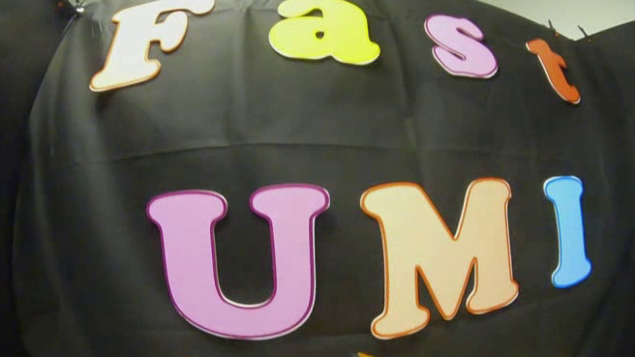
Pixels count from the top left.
How far is the spot at (499, 252) from me, looking through this camera? In metres, please. Round it. Number only. -> 0.52
Range to the spot at (449, 263)? In metres, please. Round it. Number only. -> 0.50
Taking 0.3 meters as the threshold, is the spot at (246, 226) beyond it from the camera? -> Yes.
The spot at (90, 165) nearer to the lens than the spot at (489, 118)? -> Yes.
How far does the camera sit from the spot at (35, 107)? In metres, please. Round it. Number only. -> 0.45
